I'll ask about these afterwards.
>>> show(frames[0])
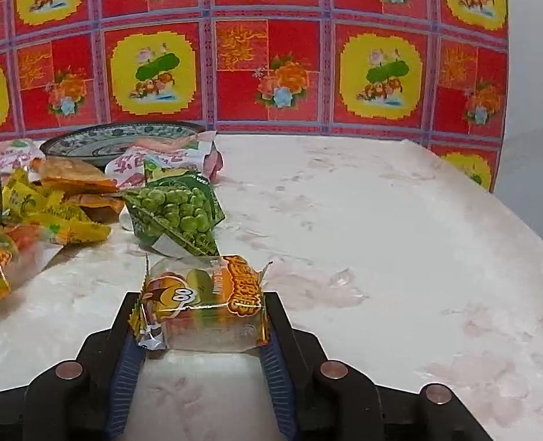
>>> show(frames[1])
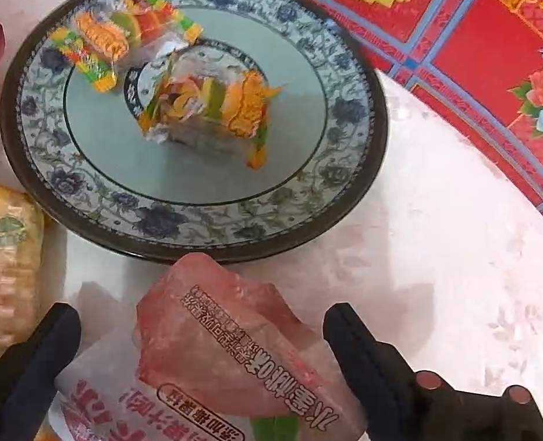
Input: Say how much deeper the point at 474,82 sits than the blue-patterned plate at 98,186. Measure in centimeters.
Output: The point at 474,82 is farther by 5.7cm.
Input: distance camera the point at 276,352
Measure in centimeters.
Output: Its depth is about 8.5cm.
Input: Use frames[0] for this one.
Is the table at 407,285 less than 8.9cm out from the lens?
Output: No
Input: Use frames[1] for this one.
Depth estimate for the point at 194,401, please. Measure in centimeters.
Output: That's 7.7cm.
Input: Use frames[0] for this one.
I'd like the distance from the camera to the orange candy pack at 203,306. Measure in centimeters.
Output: It's about 10.6cm away.
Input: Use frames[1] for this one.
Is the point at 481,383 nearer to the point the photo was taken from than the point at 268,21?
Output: Yes
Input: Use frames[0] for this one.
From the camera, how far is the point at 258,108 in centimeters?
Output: It's roughly 43.8cm from the lens.
